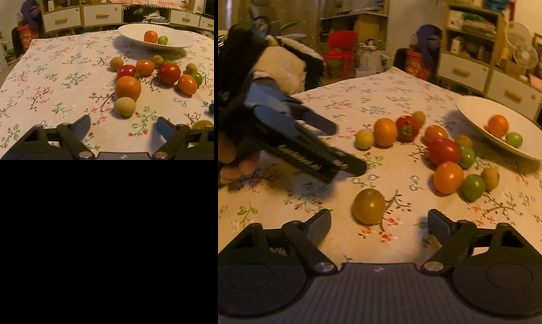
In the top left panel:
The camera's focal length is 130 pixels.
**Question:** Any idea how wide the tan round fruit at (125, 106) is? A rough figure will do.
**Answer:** 0.03 metres

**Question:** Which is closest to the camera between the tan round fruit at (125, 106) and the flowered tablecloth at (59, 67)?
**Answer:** the tan round fruit

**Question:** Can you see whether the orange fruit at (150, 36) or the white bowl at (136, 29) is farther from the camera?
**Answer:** the white bowl

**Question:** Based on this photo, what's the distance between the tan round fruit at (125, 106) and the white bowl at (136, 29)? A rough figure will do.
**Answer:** 0.31 metres

